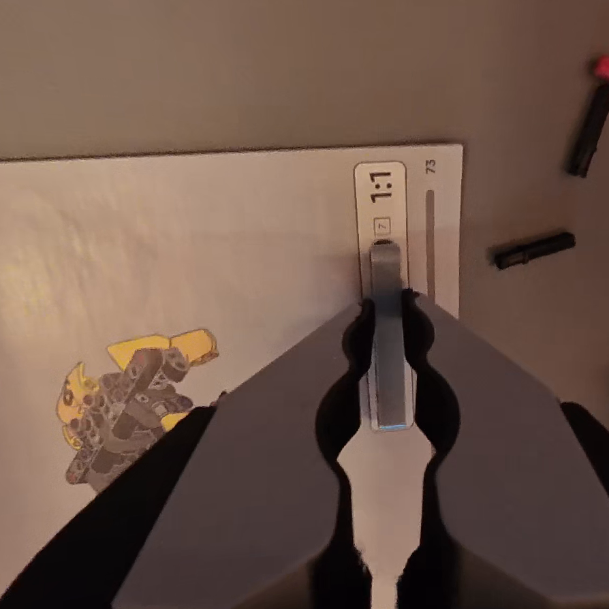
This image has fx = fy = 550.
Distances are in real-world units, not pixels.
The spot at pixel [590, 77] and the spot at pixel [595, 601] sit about 0.135m from each other.
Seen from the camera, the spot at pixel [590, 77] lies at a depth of 0.141m.
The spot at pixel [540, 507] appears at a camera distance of 0.069m.
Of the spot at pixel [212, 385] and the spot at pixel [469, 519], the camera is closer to the spot at pixel [469, 519].
